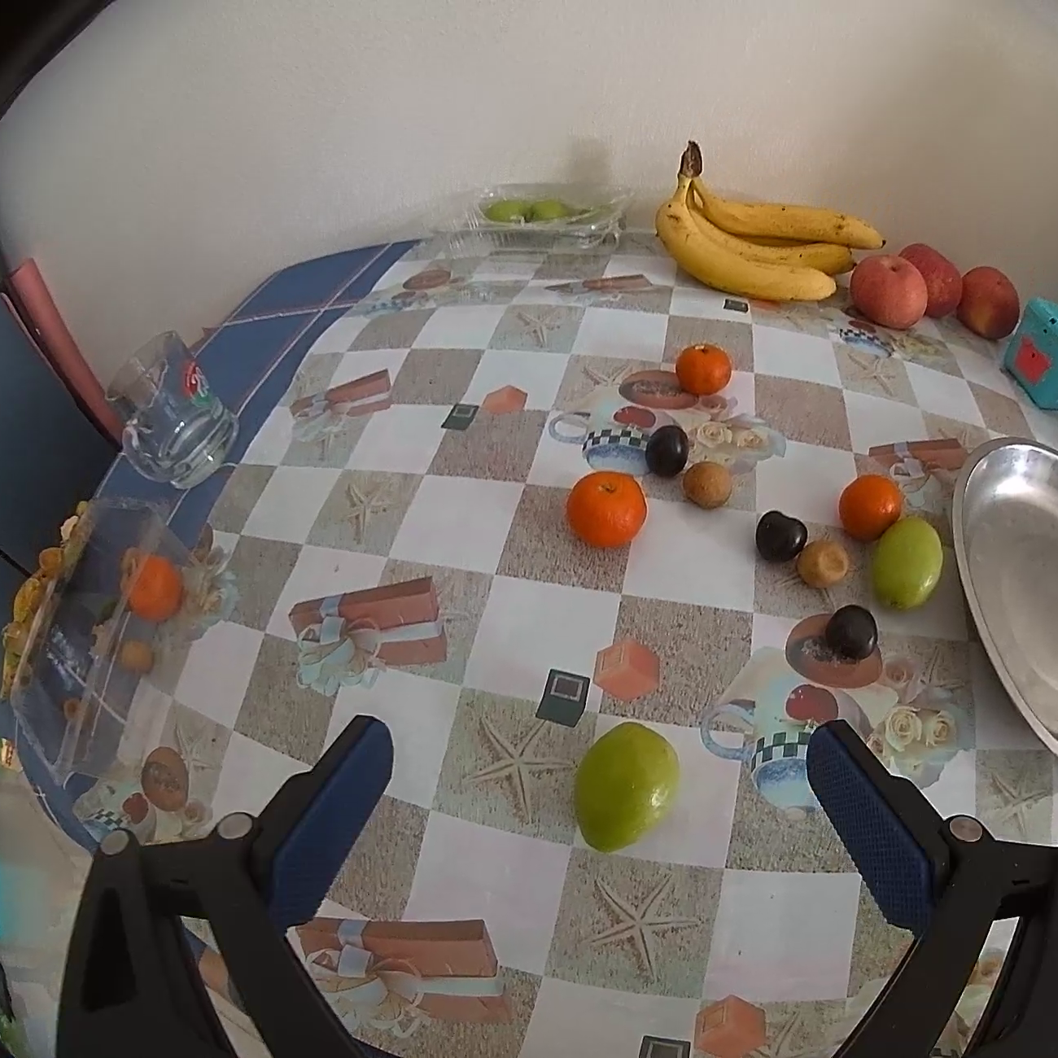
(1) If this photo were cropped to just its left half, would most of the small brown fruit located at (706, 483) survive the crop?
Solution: no
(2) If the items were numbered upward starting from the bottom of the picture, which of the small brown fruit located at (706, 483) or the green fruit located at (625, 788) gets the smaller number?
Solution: the green fruit
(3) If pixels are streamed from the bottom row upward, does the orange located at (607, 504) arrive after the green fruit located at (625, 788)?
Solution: yes
